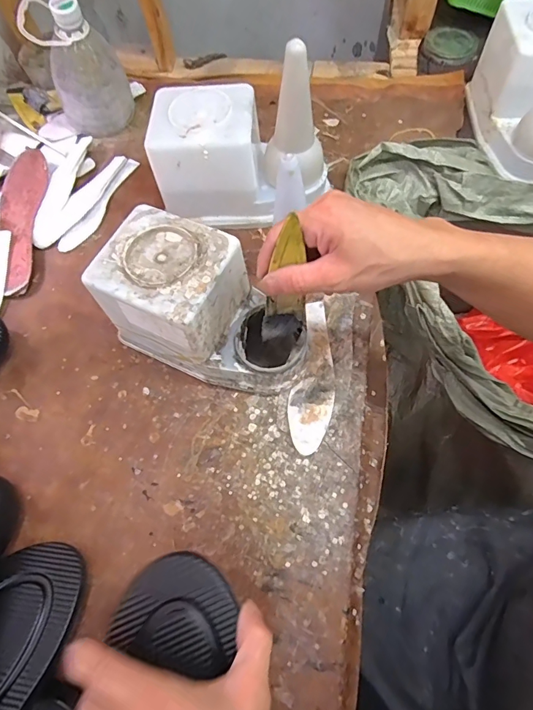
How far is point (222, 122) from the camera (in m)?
0.422
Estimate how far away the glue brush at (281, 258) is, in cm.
33.1
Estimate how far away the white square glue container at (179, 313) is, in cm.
40.5
